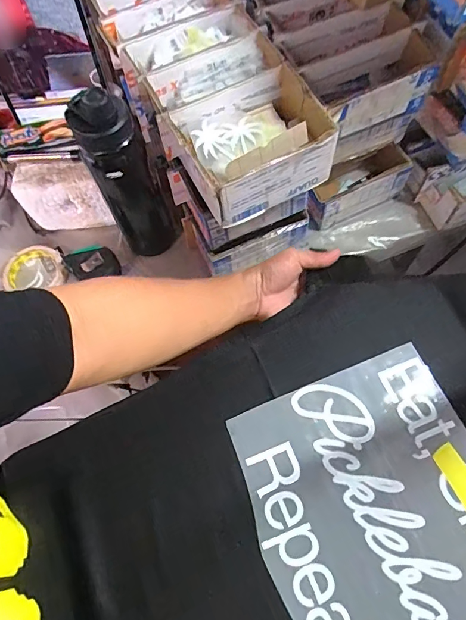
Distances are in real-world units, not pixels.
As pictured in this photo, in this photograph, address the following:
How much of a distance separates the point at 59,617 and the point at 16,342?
11.50 inches

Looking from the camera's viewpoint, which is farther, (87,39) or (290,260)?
(87,39)

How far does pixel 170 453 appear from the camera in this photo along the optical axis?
1.522ft

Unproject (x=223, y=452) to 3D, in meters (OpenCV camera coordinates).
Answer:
(-0.010, 0.157, 0.462)

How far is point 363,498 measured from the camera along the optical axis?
40.7 cm

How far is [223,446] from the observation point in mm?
464

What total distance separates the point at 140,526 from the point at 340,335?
0.299 metres

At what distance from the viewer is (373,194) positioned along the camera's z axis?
65.3cm

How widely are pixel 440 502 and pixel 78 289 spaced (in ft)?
1.270

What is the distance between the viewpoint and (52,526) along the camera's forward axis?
43.0 centimetres

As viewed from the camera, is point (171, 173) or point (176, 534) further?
point (171, 173)

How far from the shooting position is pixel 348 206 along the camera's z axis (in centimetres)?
65.5

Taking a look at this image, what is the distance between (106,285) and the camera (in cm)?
36.8

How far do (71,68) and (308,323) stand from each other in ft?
1.659

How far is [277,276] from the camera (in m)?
0.493

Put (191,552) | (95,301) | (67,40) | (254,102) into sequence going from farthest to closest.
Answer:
(67,40) > (254,102) > (191,552) > (95,301)

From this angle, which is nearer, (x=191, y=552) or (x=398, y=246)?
(x=191, y=552)

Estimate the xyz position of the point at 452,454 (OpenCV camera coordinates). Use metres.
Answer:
(0.217, 0.143, 0.417)

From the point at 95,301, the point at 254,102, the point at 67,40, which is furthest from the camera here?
the point at 67,40

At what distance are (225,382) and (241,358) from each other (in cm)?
3.3

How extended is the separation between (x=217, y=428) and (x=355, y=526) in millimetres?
167

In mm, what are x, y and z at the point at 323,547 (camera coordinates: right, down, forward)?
(85, 223, 394)

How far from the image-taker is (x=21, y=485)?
0.433m
